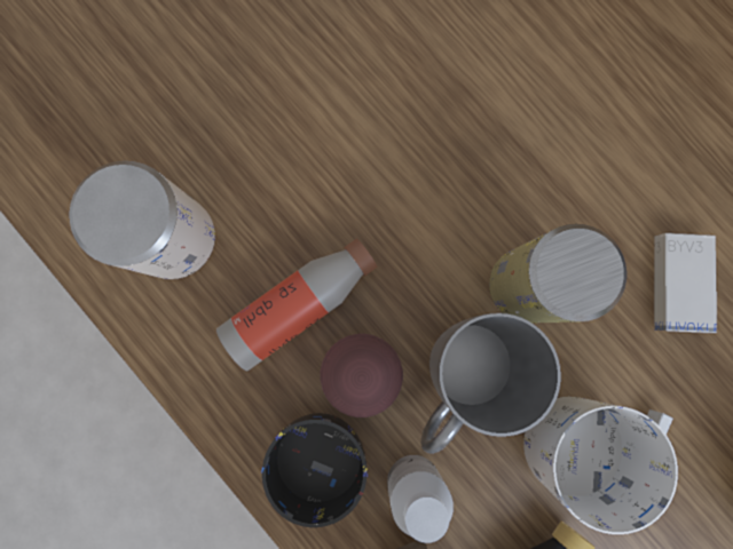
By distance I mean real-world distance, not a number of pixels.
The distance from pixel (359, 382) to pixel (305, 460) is 10.4 centimetres.
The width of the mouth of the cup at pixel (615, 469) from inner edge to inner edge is 8.6 centimetres.
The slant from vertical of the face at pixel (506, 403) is 5 degrees.
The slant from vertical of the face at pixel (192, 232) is 0 degrees.
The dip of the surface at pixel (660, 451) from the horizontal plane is 88 degrees.
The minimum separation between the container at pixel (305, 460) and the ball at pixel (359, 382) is 0.8 centimetres.
